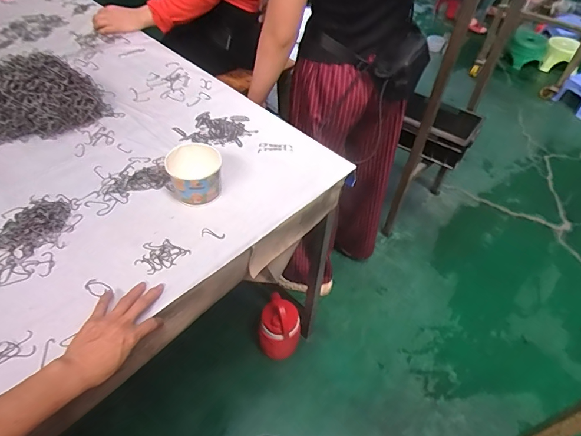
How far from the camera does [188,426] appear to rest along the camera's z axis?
3.810ft

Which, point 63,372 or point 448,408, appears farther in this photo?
point 448,408

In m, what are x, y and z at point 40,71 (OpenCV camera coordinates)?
(-0.477, -0.280, 0.772)

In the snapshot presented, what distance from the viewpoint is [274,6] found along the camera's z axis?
2.450 ft

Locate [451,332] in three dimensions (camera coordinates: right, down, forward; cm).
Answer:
(55.4, 39.6, 139.5)

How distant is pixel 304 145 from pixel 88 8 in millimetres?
874

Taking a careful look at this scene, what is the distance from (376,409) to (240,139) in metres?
0.915

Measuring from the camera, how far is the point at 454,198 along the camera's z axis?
6.014 ft

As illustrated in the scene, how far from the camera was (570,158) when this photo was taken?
2026 millimetres

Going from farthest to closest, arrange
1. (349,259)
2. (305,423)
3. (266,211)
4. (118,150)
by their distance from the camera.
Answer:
(349,259), (305,423), (118,150), (266,211)

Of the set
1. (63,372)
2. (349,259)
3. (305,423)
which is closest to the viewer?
(63,372)

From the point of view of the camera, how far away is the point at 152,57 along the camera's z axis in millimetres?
1063

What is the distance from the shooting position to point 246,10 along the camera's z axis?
117.8cm

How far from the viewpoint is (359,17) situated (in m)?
0.805

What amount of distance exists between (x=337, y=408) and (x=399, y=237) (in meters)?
0.736

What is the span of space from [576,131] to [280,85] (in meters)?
1.620

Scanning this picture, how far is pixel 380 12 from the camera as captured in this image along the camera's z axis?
788 mm

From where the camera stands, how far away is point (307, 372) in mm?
1281

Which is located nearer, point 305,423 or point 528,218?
point 305,423

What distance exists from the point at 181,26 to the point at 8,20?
18.81 inches

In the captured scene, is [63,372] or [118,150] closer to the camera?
[63,372]

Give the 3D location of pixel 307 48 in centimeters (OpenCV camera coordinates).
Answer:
(3.9, -38.4, 91.5)

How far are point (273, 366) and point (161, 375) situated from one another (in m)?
0.339
